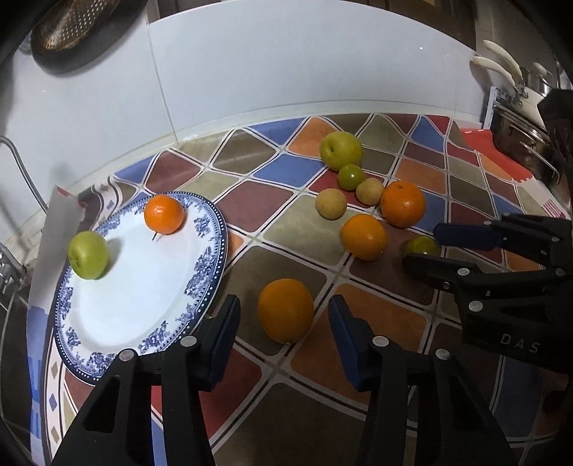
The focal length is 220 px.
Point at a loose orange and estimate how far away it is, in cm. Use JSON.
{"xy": [285, 310], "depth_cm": 10.9}
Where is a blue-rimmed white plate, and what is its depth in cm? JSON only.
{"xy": [118, 315], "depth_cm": 13.8}
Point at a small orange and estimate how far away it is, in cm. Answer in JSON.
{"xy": [164, 214], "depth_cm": 17.8}
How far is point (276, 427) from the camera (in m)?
0.088
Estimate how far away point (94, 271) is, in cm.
15.4
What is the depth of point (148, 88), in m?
0.204
